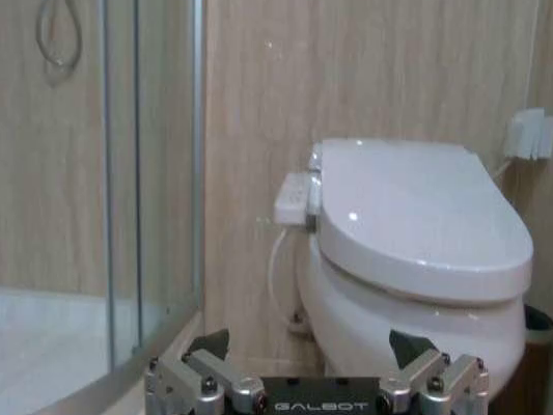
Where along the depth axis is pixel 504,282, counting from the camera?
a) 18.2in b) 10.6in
a
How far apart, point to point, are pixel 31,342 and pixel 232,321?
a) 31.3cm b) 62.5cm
b
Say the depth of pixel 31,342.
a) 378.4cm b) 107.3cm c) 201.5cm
b
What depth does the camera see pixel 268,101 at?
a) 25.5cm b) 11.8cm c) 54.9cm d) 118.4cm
d
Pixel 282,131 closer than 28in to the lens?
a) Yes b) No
b
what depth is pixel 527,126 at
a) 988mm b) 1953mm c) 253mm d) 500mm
a
